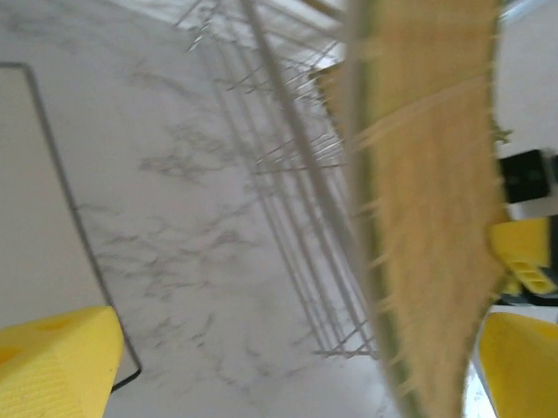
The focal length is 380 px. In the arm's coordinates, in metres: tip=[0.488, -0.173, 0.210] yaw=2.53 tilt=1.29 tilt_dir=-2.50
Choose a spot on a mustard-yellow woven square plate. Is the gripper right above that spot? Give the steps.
Mustard-yellow woven square plate: pixel (418, 71)
Going straight down, the gripper lands at: (31, 409)
Error right in the image ≈ 0.012 m
Error up in the image ≈ 0.083 m
Image right, in the arm's axes = (cos(yaw), sin(yaw)) = (cos(2.53), sin(2.53)) = (-0.819, 0.574)
Image up, in the arm's axes = (-sin(yaw), cos(yaw)) = (-0.574, -0.819)
Move = error right * image right + error up * image up = 0.012 * (-0.819, 0.574) + 0.083 * (-0.574, -0.819) = (-0.057, -0.061) m
Target = tip + move = (0.488, -0.173) + (-0.057, -0.061) = (0.431, -0.234) m
Length of the move = sqrt((-0.057)^2 + (-0.061)^2) = 0.083 m
Lined up (within 0.02 m)? 0.083 >= 0.02, so no
